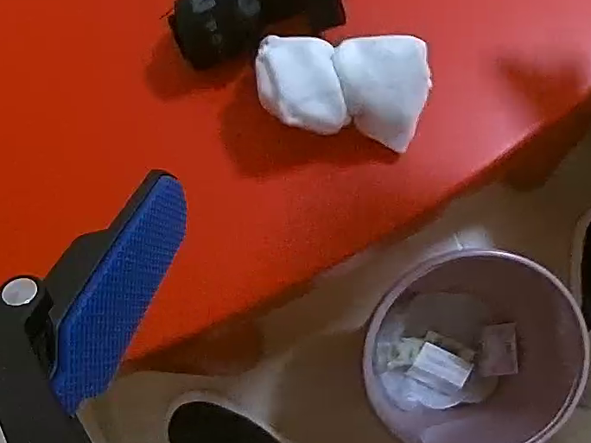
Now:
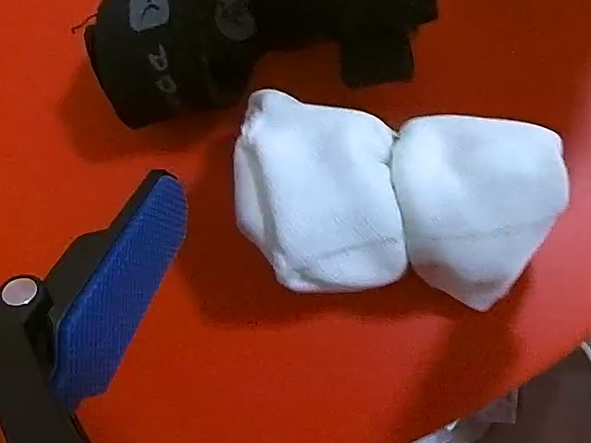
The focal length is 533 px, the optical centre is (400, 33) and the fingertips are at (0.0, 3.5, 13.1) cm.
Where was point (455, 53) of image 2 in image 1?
[375, 14]
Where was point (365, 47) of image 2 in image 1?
[316, 7]
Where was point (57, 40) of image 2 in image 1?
[135, 33]
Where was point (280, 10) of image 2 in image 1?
out of view
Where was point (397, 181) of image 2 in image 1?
[336, 64]
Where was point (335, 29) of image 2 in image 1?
[302, 3]
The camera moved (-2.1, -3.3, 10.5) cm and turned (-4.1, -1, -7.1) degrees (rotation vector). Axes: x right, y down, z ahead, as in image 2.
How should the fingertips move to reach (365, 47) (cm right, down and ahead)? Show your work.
Same point in image 1: (316, 7)
Lens distortion: small
With the camera's turn undone = (316, 7) rotated by (4.1, 1, 7.1) degrees = (331, -41)
Parallax in y = -41 - 47 = -88 px
Pixels from centre = -41 - 33 = -74 px
Depth = (focal length * move down - pixels from centre * move ahead) / parallax = (533 * (-3.3) - (-74) * 10.5) / (-88) = (-1758.9 - (-777)) / (-88) = -981.9 / (-88) = 11.2 cm
Right of the camera = (x - centre x) * depth / focal length = (365 - 400) * 11.2 / 533 = -0.7 cm
Down from the camera = (y - centre y) * depth / focal length = (47 - 33) * 11.2 / 533 = 0.3 cm
From the fingertips = (right, down, depth) - fingertips = (-0.7, 0.3, 11.2) - (0.0, 3.5, 13.1) = (-0.7, -3.2, -1.9) cm
If I closed now, would that point be between the fingertips? no
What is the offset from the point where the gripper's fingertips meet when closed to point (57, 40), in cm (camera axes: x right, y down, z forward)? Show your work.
Same point in image 1: (135, 33)
Lens distortion: too large to triangulate
Depth by eye: about 13.2 cm
Right of the camera: about -10.0 cm
Down from the camera: about 0.2 cm
From the fingertips = (right, down, depth) - fingertips = (-10.0, 0.2, 13.2) - (0.0, 3.5, 13.1) = (-10.0, -3.3, 0.1) cm
If I closed now, would that point be between the fingertips? no
